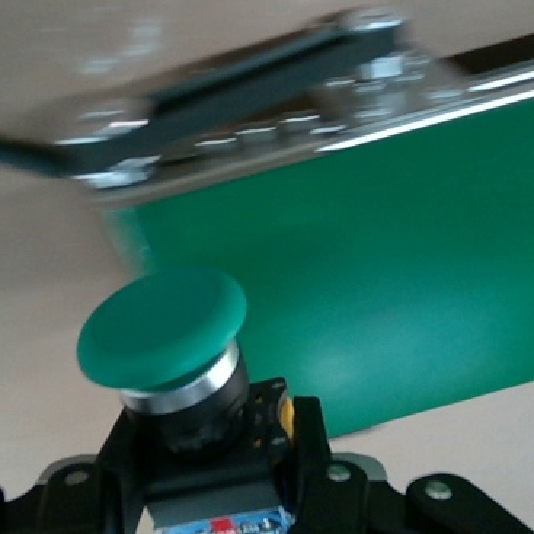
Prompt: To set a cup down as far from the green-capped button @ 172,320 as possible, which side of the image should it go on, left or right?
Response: Right

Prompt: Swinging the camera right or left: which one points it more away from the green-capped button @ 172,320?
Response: Right

